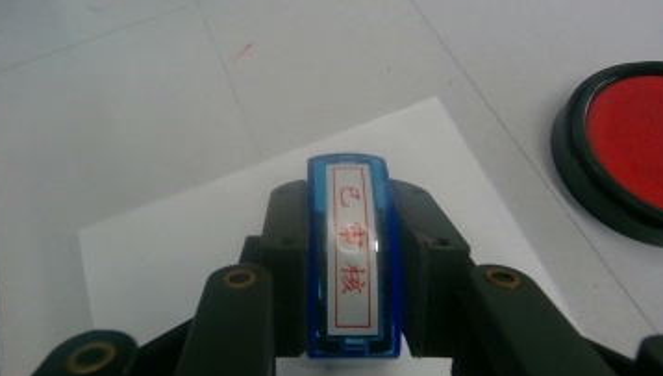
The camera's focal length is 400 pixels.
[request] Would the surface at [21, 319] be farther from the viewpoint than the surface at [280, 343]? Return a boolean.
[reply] True
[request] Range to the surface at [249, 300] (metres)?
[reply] 0.064 metres
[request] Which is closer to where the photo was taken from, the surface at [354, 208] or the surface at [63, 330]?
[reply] The surface at [354, 208]
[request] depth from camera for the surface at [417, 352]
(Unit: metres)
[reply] 0.080 metres
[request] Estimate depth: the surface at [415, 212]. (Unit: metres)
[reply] 0.087 metres
